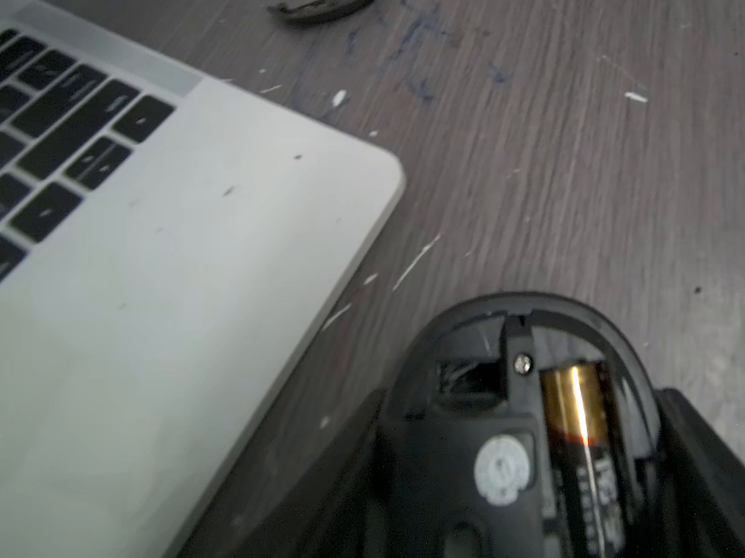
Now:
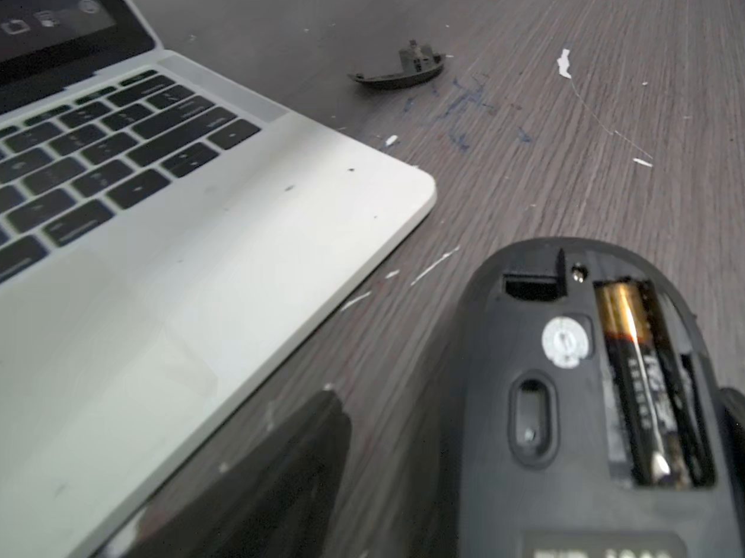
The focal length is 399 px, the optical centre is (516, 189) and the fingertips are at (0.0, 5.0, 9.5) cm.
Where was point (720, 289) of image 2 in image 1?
[724, 254]
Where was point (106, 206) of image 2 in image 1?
[13, 241]
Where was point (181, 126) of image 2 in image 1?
[73, 114]
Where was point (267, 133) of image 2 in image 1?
[184, 113]
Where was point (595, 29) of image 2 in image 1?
out of view
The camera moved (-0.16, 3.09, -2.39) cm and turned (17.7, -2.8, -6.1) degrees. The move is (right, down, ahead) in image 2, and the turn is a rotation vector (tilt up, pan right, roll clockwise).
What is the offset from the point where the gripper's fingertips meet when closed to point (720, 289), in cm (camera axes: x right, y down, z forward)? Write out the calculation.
Match in image 1: (724, 254)
Lens distortion: small
Without the rotation = (724, 254) rotated by (-17.7, 2.8, 6.1) degrees = (760, 424)
Shift in y = 424 - 289 = 135 px
Pixels from centre = 424 - 189 = 235 px
Depth = (focal length * move down - pixels from centre * move ahead) / shift = (399 * 3.09 - 235 * (-2.39)) / 135 = (1232.91 - (-561.65)) / 135 = 1794.56 / 135 = 13.3 cm
Right of the camera = (x - centre x) * depth / focal length = (720 - 516) * 13.3 / 399 = 6.8 cm
Down from the camera = (y - centre y) * depth / focal length = (289 - 189) * 13.3 / 399 = 3.3 cm
From the fingertips = (right, down, depth) - fingertips = (6.8, 3.3, 13.3) - (0.0, 5.0, 9.5) = (6.8, -1.7, 3.8) cm
Between the fingers? no
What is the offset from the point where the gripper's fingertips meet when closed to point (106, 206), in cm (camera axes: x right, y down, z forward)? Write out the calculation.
Match in image 1: (13, 241)
Lens distortion: small
Without the rotation = (13, 241) rotated by (-17.7, 2.8, 6.1) degrees = (20, 312)
Shift in y = 312 - 206 = 106 px
Pixels from centre = 312 - 189 = 123 px
Depth = (focal length * move down - pixels from centre * move ahead) / shift = (399 * 3.09 - 123 * (-2.39)) / 106 = (1232.91 - (-293.97)) / 106 = 1526.88 / 106 = 14.4 cm
Right of the camera = (x - centre x) * depth / focal length = (106 - 516) * 14.4 / 399 = -14.8 cm
Down from the camera = (y - centre y) * depth / focal length = (206 - 189) * 14.4 / 399 = 0.6 cm
From the fingertips = (right, down, depth) - fingertips = (-14.8, 0.6, 14.4) - (0.0, 5.0, 9.5) = (-14.8, -4.4, 4.9) cm
Between the fingers? no
